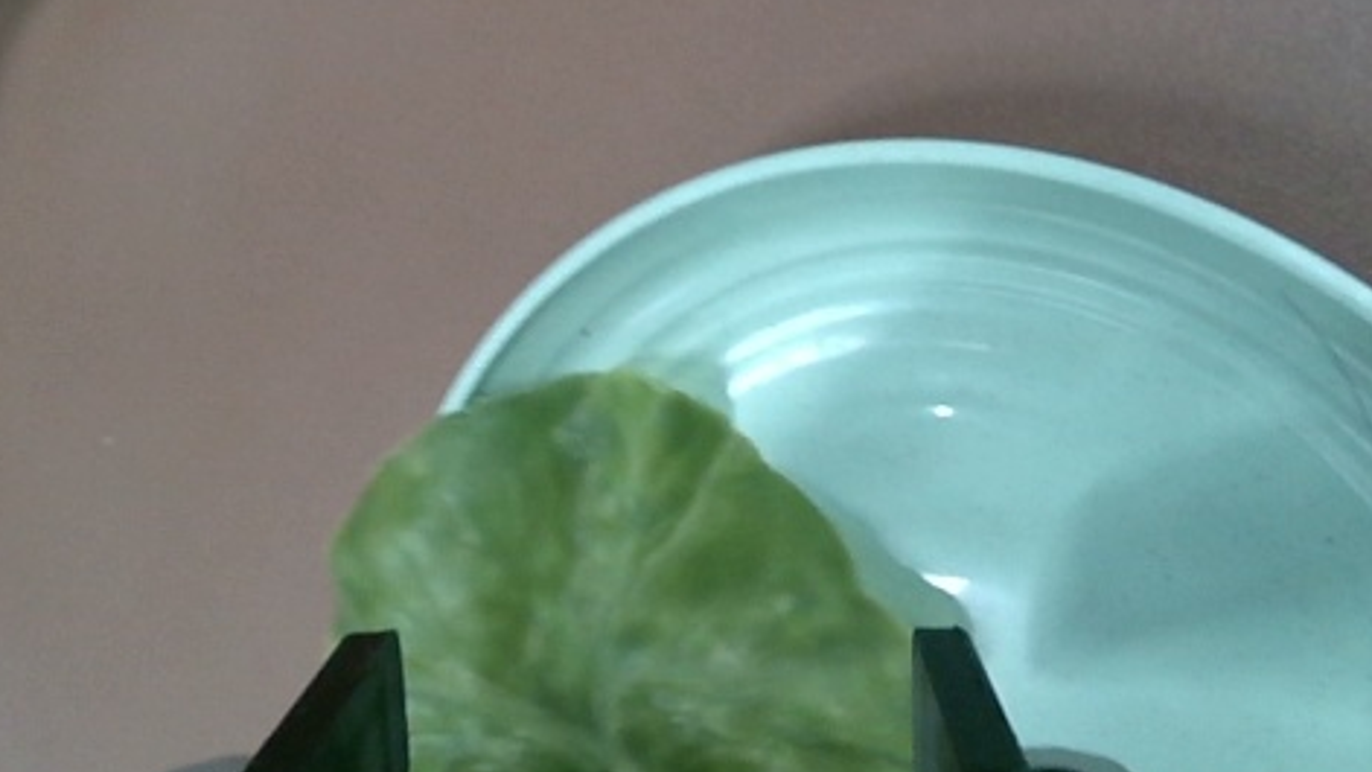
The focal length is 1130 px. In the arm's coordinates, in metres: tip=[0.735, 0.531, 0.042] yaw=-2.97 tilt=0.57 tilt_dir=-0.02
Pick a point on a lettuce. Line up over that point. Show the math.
Lettuce: pixel (624, 691)
Where the gripper would land: (702, 640)
Gap right in the image ≈ -0.013 m
Gap up in the image ≈ -0.010 m
Image right, in the arm's axes = (cos(yaw), sin(yaw)) = (cos(-2.97), sin(-2.97)) = (-0.985, -0.171)
Image up, in the arm's axes = (-sin(yaw), cos(yaw)) = (0.171, -0.985)
Move = gap right × image right + gap up × image up = -0.013 × (-0.985, -0.171) + (-0.010) × (0.171, -0.985) = (0.011, 0.012) m
Target = tip + move = (0.735, 0.531) + (0.011, 0.012) = (0.746, 0.543) m
Length of the move = √(0.011² + 0.012²) = 0.016 m
Lined up already (within 0.02 m)? 0.016 < 0.02, so yes
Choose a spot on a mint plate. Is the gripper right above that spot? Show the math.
Mint plate: pixel (1309, 429)
Where the gripper would land: (702, 640)
Gap right in the image ≈ 0.082 m
Gap up in the image ≈ 0.036 m
Image right, in the arm's axes = (cos(yaw), sin(yaw)) = (cos(-2.97), sin(-2.97)) = (-0.985, -0.171)
Image up, in the arm's axes = (-sin(yaw), cos(yaw)) = (0.171, -0.985)
Move = gap right × image right + gap up × image up = 0.082 × (-0.985, -0.171) + 0.036 × (0.171, -0.985) = (-0.075, -0.049) m
Target = tip + move = (0.735, 0.531) + (-0.075, -0.049) = (0.660, 0.482) m
Length of the move = √((-0.075)² + (-0.049)²) = 0.090 m
Lined up (within 0.02 m)? 0.090 ≥ 0.02, so no
